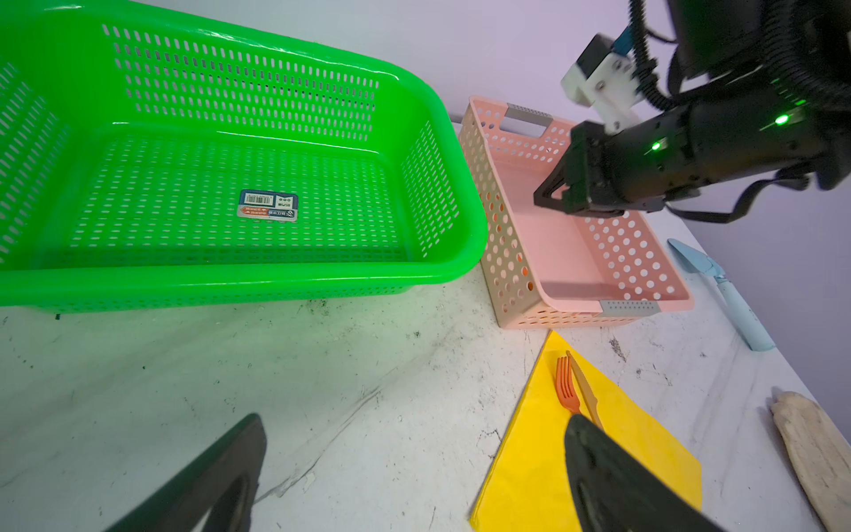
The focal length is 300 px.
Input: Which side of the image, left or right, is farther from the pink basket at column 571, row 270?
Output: left
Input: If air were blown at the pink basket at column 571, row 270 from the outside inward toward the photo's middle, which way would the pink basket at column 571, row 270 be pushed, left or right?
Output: left
